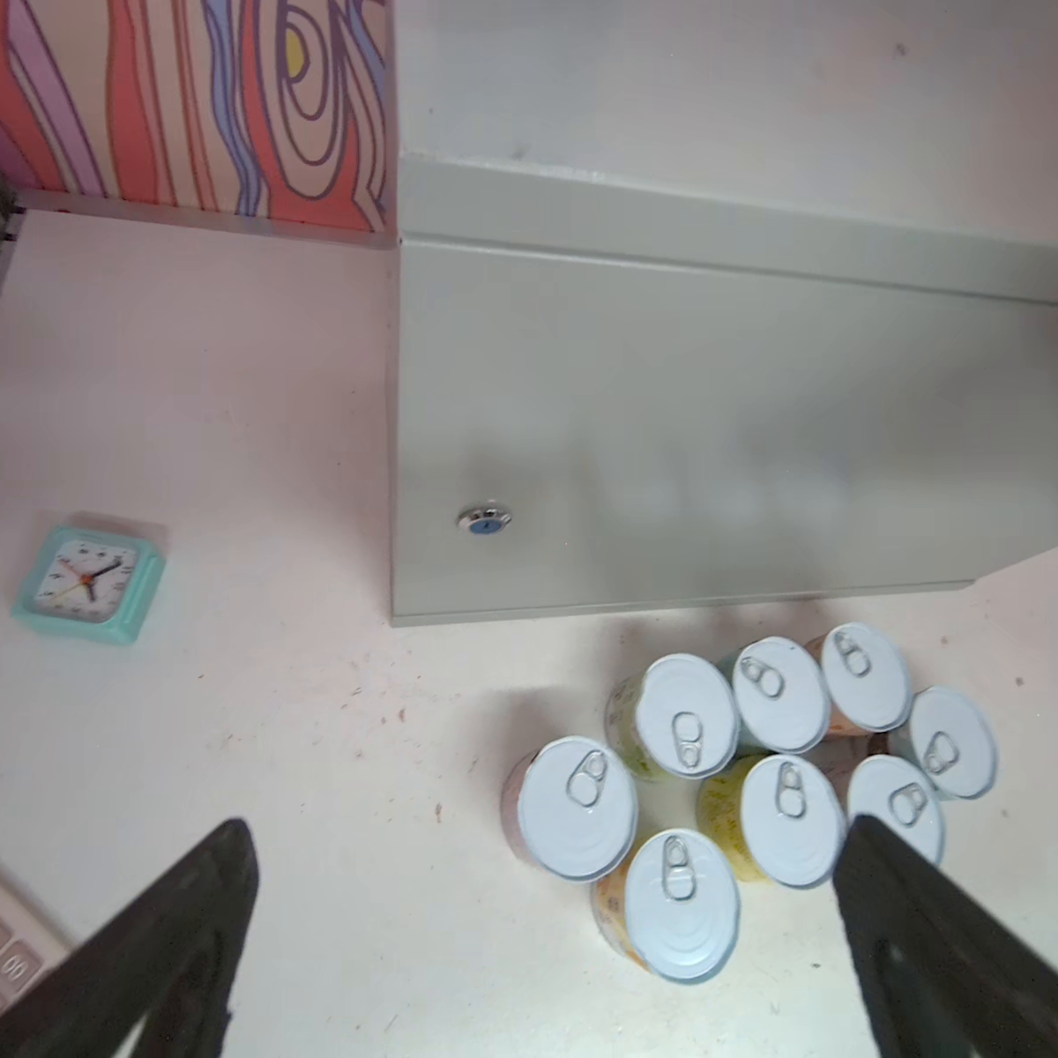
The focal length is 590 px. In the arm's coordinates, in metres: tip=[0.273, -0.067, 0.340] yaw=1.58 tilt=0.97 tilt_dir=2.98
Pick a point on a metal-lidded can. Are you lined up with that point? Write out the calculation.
Metal-lidded can: at (571, 802)
Spot straight below the gripper: (413, 856)
Gap right in the picture ≈ 0.087 m
Gap up in the picture ≈ 0.025 m
Picture right, in the arm's axes = (cos(yaw), sin(yaw)) = (cos(1.58), sin(1.58)) = (-0.009, 1.000)
Picture up, in the arm's axes = (-sin(yaw), cos(yaw)) = (-1.000, -0.009)
Move = gap right × picture right + gap up × picture up = 0.087 × (-0.009, 1.000) + 0.025 × (-1.000, -0.009) = (-0.026, 0.087) m
Goal = tip + move = (0.273, -0.067) + (-0.026, 0.087) = (0.247, 0.020) m
Length of the move = √((-0.026)² + 0.087²) = 0.091 m
Lined up (within 0.02 m)? 0.091 ≥ 0.02, so no
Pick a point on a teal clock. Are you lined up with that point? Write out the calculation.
Teal clock: at (90, 589)
Spot straight below the gripper: (413, 856)
Gap right in the picture ≈ -0.215 m
Gap up in the picture ≈ 0.141 m
Picture right, in the arm's axes = (cos(yaw), sin(yaw)) = (cos(1.58), sin(1.58)) = (-0.009, 1.000)
Picture up, in the arm's axes = (-sin(yaw), cos(yaw)) = (-1.000, -0.009)
Move = gap right × picture right + gap up × picture up = -0.215 × (-0.009, 1.000) + 0.141 × (-1.000, -0.009) = (-0.139, -0.216) m
Goal = tip + move = (0.273, -0.067) + (-0.139, -0.216) = (0.134, -0.283) m
Length of the move = √((-0.139)² + (-0.216)²) = 0.257 m
Lined up (within 0.02 m)? 0.257 ≥ 0.02, so no
